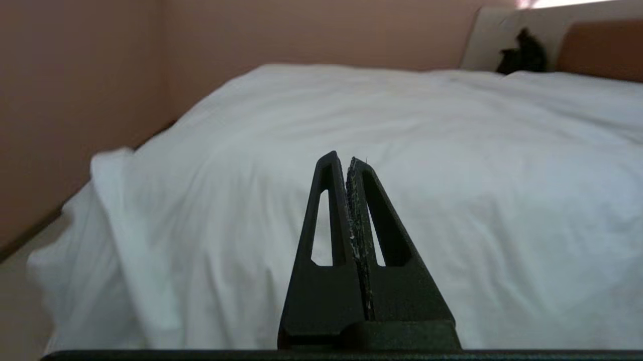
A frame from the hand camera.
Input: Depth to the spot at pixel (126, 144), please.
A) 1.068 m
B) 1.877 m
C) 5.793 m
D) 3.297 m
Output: B
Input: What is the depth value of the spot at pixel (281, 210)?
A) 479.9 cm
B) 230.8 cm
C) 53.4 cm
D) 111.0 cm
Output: C
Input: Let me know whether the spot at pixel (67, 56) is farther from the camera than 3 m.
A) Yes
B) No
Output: B
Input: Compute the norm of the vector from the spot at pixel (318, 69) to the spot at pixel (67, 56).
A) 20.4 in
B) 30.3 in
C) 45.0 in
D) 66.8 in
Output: C
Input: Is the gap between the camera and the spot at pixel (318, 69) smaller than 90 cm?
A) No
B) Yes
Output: A
